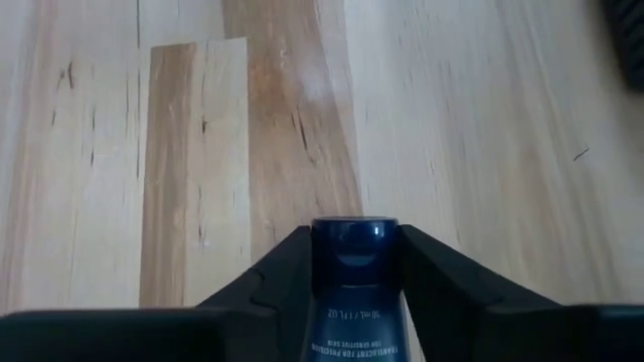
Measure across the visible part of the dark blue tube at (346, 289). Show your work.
Real size ≈ 2.5 cm
Edge pixels: (313, 289), (399, 289)
Apparent size = 399 − 313 = 86 px
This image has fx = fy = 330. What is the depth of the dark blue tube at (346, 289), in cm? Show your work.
Distance from the camera = focal length × real size ÷ apparent size = 330 × 2.5 ÷ 86 = 9.6 cm
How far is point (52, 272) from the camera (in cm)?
12.4
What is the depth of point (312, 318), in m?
0.092
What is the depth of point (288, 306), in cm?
6.6
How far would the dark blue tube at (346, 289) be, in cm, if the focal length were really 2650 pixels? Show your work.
Distance from the camera = focal length × real size ÷ apparent size = 2650 × 2.5 ÷ 86 = 77.0 cm
